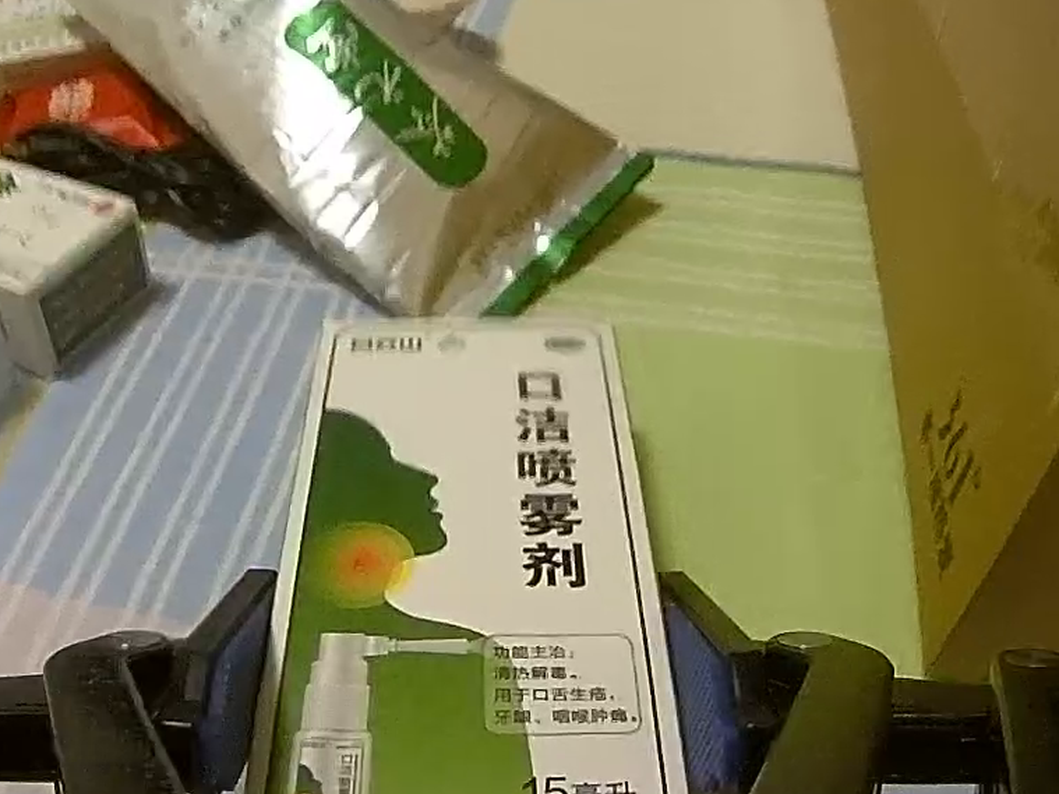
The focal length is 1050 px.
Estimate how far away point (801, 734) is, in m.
0.076
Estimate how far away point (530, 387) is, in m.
0.159
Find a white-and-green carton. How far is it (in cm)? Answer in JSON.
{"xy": [463, 709], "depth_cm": 11.4}
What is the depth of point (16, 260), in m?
0.217
